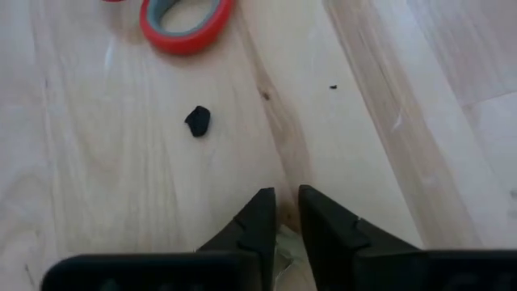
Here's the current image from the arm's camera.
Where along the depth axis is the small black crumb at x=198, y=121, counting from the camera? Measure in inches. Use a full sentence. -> Relative to the camera, the small black crumb at x=198, y=121 sits at a depth of 4.1 in.
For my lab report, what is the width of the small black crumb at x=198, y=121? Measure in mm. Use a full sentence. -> A gripper closing on the small black crumb at x=198, y=121 needs an opening of about 11 mm.
